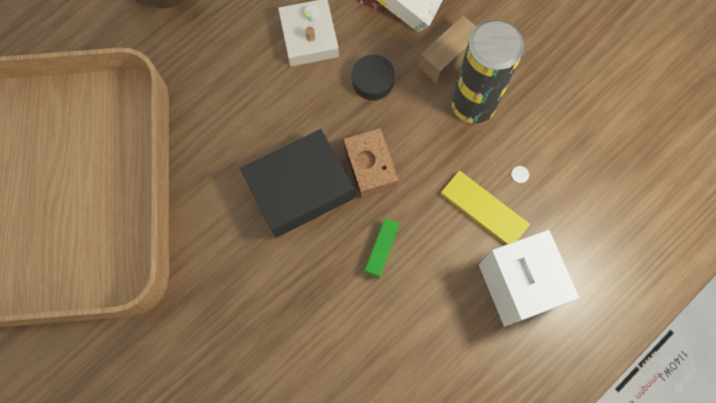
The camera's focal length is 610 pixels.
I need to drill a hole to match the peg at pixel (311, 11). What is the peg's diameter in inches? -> 0.7
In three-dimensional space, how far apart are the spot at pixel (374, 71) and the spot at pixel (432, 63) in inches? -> 2.6
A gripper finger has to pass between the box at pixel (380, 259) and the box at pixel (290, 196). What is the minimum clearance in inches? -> 1.7
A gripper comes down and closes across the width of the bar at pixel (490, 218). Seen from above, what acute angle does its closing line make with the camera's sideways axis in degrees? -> 48
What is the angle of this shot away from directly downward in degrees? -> 17
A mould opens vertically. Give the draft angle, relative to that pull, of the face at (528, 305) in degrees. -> 90
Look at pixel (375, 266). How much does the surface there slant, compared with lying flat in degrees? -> 1
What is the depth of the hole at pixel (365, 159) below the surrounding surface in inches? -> 0.3
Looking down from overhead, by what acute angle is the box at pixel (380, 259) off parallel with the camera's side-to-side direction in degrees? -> 69
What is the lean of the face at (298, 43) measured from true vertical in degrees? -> 90
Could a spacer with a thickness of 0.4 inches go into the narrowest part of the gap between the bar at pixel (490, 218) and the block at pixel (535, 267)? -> no
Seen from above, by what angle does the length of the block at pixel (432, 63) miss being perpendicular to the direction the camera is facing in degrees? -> 44
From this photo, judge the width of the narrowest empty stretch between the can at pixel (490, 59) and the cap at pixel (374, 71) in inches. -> 2.7
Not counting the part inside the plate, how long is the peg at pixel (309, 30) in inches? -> 0.6
